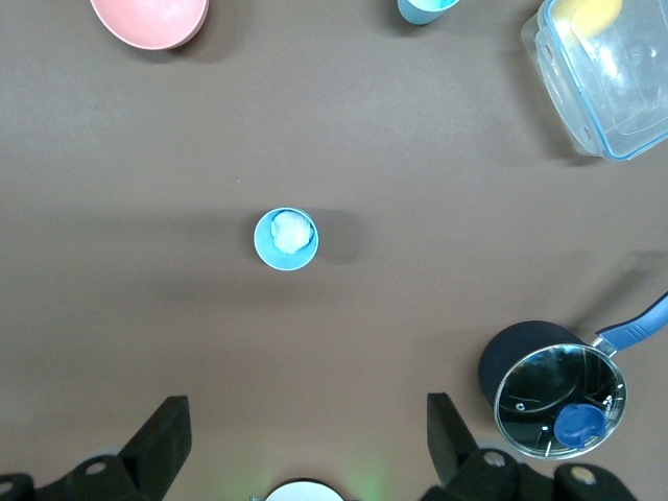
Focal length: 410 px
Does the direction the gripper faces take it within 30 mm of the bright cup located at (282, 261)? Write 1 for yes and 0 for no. 0
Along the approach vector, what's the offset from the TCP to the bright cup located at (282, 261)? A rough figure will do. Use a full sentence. In the pointing direction, the distance still to close between the jaws and the bright cup located at (282, 261) is 0.38 m.
